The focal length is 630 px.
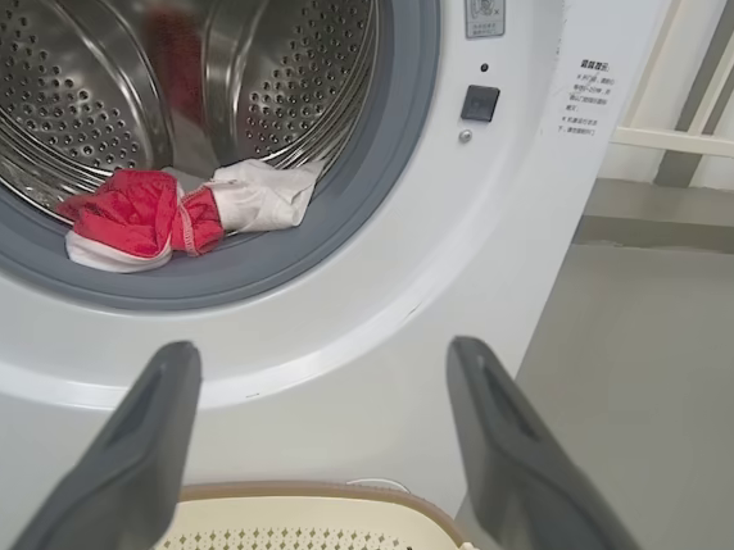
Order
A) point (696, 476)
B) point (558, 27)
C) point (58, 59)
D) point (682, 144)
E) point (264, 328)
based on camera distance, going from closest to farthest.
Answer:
point (558, 27) < point (264, 328) < point (58, 59) < point (696, 476) < point (682, 144)

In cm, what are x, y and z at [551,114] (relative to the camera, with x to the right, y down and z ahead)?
(11.7, -10.2, 40.0)

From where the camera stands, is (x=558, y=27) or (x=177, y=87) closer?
(x=558, y=27)

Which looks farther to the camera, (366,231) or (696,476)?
(696,476)

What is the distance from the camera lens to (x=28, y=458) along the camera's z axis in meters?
0.441

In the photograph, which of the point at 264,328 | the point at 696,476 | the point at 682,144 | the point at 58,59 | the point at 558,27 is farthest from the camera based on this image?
the point at 682,144

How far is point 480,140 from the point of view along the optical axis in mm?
418

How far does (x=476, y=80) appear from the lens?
0.395 metres

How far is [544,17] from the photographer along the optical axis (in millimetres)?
375

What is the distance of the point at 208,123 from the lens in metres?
0.710

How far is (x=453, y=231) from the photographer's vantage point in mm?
449

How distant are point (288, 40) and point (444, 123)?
0.343 m

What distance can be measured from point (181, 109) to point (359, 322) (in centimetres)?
38.3

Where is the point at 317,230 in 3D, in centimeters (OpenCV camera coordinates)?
(-3.3, -3.0, 42.4)

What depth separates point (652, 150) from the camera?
154.4cm

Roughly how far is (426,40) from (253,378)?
0.271 m

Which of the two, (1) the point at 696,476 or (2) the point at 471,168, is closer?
(2) the point at 471,168

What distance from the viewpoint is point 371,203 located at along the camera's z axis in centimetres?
42.2

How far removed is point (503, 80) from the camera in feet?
1.307

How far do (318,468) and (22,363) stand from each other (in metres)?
0.250

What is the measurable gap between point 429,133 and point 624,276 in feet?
3.328

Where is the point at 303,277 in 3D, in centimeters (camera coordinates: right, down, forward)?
(-4.5, 0.3, 44.6)

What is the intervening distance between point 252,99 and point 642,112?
3.673 ft
